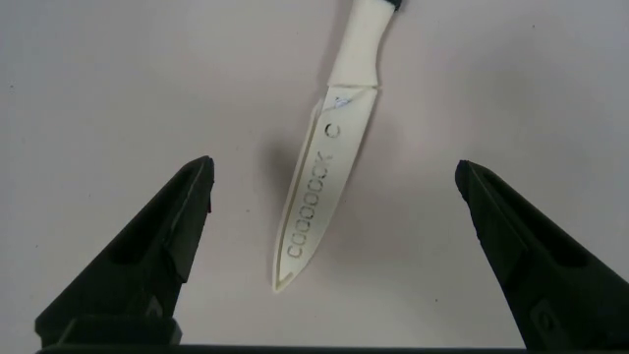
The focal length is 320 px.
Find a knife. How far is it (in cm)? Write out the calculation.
Location: (339, 117)
Edges: (307, 135), (357, 152)
Apparent size = sqrt((357 - 307)^2 + (152 - 135)^2) = 53 px
Real size ≈ 2.5 cm
Distance = focal length * real size / apparent size = 320 * 2.5 / 53 = 15.1 cm
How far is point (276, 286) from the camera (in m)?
0.160
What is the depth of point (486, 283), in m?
0.158
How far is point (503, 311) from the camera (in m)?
0.159
